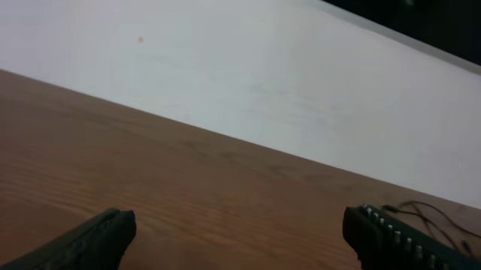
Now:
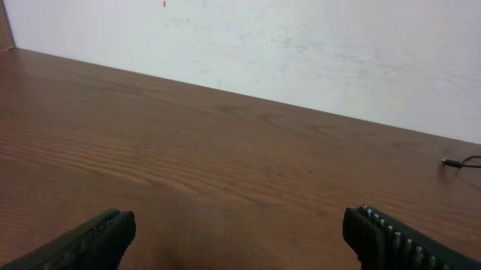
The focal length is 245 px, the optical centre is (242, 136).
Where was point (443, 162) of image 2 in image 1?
[382, 206]
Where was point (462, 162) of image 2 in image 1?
[398, 207]
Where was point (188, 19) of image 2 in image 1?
[162, 56]
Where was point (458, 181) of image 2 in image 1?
hidden
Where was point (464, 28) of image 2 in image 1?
[398, 92]
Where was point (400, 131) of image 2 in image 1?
[349, 175]
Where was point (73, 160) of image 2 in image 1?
[22, 193]
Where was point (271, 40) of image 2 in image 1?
[239, 83]
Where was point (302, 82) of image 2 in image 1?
[265, 124]
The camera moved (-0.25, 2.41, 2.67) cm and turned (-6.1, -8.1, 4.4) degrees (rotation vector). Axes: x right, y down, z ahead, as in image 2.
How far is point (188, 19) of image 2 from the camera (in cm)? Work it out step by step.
Same point in image 1: (162, 56)
Lens distortion: small
Without the rotation = (162, 56) rotated by (6.1, 8.1, -4.4) degrees = (190, 35)
Disparity in y = 35 − 19 = 16 px
Pixels from centre = 35 − 136 = -101 px
Depth = (focal length × move down − pixels from centre × move ahead) / disparity = (245 × 2.41 − (-101) × 2.67) / 16 = (590.45 − (-269.67)) / 16 = 860.12 / 16 = 53.8 cm
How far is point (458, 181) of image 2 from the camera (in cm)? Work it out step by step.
Same point in image 1: hidden, so can't triangulate
Depth ≈ 46.5 cm
